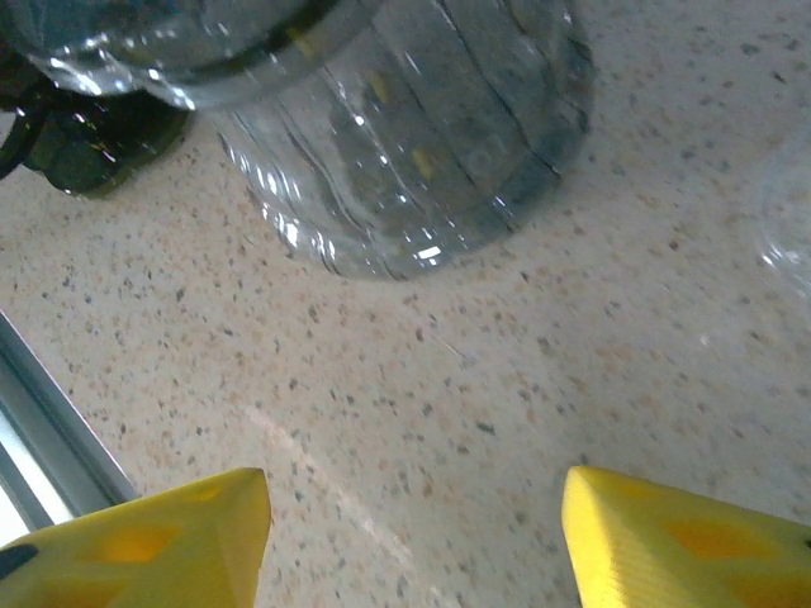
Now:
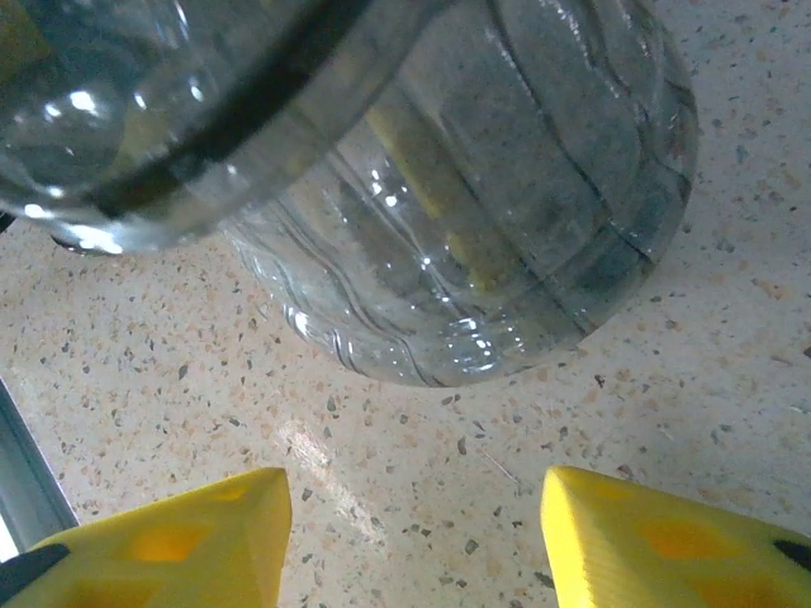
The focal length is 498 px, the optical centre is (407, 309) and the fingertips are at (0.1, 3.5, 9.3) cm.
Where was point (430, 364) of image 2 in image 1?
[396, 261]
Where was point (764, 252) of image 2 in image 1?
[647, 175]
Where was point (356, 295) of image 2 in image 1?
[340, 197]
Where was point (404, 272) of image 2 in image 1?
[378, 178]
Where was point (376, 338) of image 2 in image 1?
[354, 240]
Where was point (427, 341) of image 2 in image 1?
[394, 240]
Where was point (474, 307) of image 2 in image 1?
[430, 209]
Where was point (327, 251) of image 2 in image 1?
[319, 154]
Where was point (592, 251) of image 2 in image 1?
[515, 167]
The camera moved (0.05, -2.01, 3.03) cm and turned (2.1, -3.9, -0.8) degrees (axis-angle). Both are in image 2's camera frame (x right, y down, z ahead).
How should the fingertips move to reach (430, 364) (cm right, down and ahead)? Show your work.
In image 1: (396, 261)
Lens distortion: small
Corrected for the turn = (396, 261) rotated by (-2.1, 3.9, 0.8) degrees = (430, 279)
Shift in y = 279 − 364 = -85 px
Pixels from centre = 279 − 309 = -30 px
Depth = (focal length × move down − pixels from centre × move ahead) / shift = (498 × (-2.01) − (-30) × 3.03) / (-85) = (-1000.98 − (-90.9)) / (-85) = -910.08 / (-85) = 10.7 cm
Right of the camera = (x − centre x) × depth / focal length = (430 − 407) × 10.7 / 498 = 0.5 cm
Down from the camera = (y − centre y) × depth / focal length = (364 − 309) × 10.7 / 498 = 1.2 cm
From the fingertips = (right, down, depth) − fingertips = (0.5, 1.2, 10.7) − (0.1, 3.5, 9.3) = (0.4, -2.3, 1.4) cm
Would closing now pinch that exact spot? no
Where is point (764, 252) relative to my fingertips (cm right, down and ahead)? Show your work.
In image 1: (647, 175)
Lens distortion: small
Corrected for the turn = (647, 175) rotated by (-2.1, 3.9, 0.8) degrees = (690, 194)
Shift in x = 690 − 764 = -74 px
Pixels from centre = 690 − 407 = 283 px
Depth = (focal length × move right − pixels from centre × move ahead) / shift = (498 × 0.05 − 283 × 3.03) / (-74) = (24.9 − 857.49) / (-74) = -832.59 / (-74) = 11.3 cm
Right of the camera ≈ 8.3 cm
Down from the camera ≈ -1.3 cm
From the fingertips = (right, down, depth) − fingertips = (8.3, -1.3, 11.3) − (0.1, 3.5, 9.3) = (8.2, -4.8, 2.0) cm
Would closing now pinch that exact spot? no
